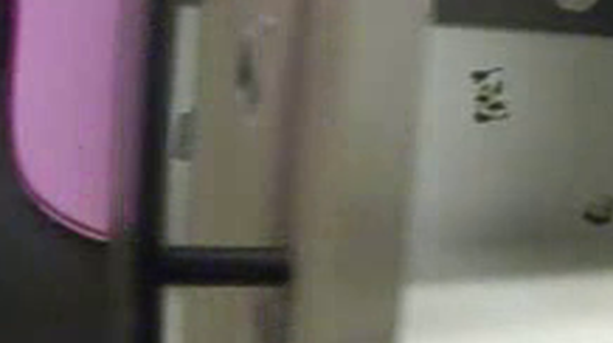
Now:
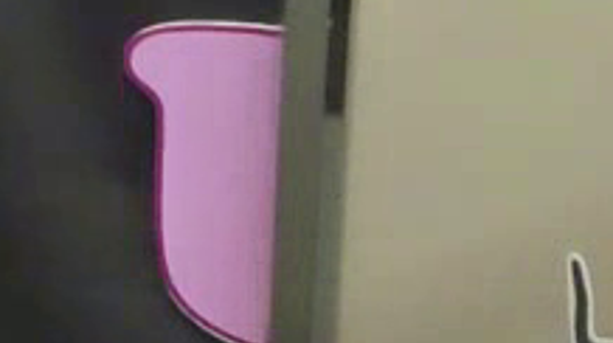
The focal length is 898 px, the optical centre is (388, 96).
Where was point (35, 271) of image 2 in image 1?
out of view
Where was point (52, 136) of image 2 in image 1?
out of view
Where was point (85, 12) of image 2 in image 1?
out of view
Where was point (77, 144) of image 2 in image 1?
out of view
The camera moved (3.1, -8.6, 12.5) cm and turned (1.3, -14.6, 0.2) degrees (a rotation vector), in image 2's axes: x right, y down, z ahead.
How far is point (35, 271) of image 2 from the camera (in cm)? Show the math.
Same point in image 1: out of view, so can't triangulate
Depth by eye ≈ 63.6 cm
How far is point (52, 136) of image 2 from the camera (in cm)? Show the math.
Same point in image 1: out of view, so can't triangulate
Depth by eye ≈ 63.2 cm
